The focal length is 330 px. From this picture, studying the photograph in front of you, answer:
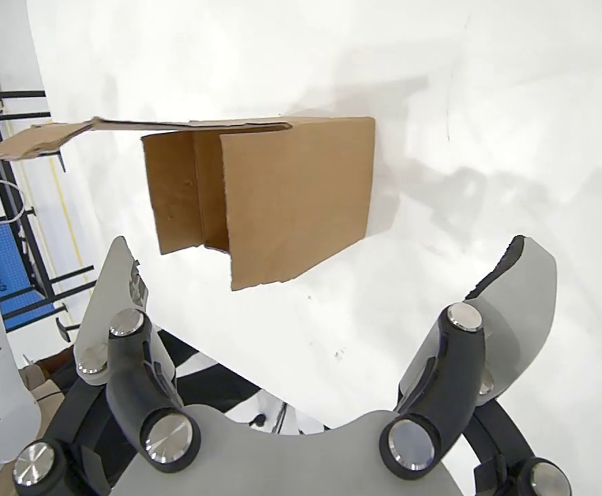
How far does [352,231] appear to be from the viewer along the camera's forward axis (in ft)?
0.706

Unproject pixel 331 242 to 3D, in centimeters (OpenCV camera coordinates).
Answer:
(1.5, -0.3, 19.9)

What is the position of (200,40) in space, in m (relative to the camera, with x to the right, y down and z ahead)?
(-0.095, -0.187, 0.277)

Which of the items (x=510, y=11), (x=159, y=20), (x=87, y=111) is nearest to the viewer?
(x=510, y=11)

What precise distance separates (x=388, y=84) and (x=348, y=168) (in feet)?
0.189

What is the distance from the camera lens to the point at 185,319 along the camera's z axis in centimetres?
49.2

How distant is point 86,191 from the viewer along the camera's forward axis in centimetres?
60.4

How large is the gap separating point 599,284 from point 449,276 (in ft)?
0.247

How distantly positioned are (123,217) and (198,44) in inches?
13.60

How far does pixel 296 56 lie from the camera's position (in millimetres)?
220

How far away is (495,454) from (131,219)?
1.772 feet

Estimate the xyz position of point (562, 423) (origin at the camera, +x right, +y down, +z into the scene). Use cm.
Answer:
(15.1, 10.3, 18.7)

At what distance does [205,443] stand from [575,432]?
22.5 centimetres

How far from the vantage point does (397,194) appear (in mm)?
209

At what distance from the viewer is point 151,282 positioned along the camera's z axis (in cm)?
53.3

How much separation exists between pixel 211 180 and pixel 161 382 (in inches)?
5.74

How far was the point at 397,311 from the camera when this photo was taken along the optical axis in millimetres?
240

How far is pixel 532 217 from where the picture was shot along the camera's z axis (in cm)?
16.3

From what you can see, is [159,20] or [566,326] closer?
[566,326]

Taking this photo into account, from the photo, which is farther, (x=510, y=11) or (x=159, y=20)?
(x=159, y=20)

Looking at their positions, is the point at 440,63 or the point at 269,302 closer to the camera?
the point at 440,63

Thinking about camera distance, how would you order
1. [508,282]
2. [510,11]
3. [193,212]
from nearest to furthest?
1. [508,282]
2. [510,11]
3. [193,212]

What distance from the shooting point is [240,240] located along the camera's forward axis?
141 millimetres
